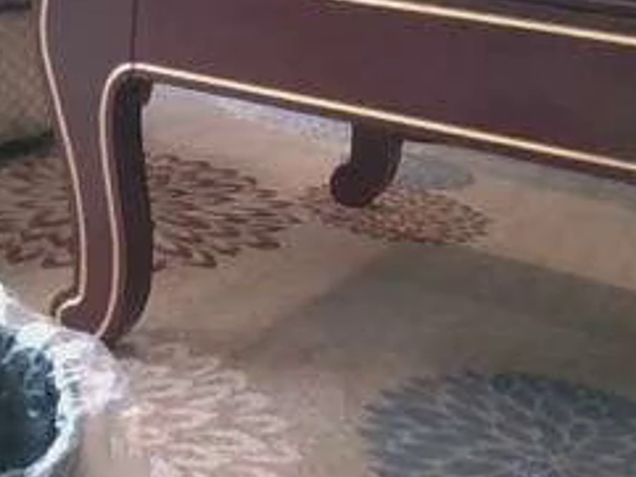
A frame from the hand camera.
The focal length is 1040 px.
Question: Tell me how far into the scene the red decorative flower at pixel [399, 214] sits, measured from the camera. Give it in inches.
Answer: 65.1 inches

